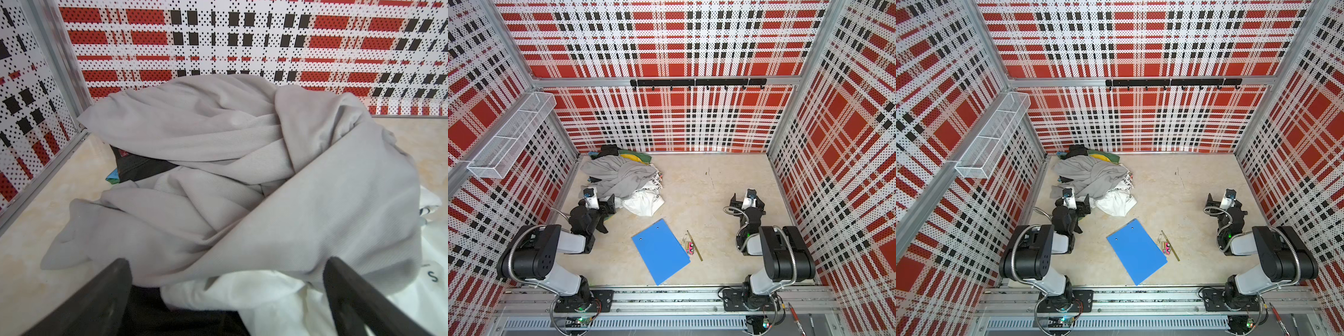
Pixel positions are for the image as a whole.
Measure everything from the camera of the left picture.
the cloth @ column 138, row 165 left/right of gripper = left
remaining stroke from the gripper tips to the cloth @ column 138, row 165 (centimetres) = 13.5
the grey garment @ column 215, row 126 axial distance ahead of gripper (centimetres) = 12.8
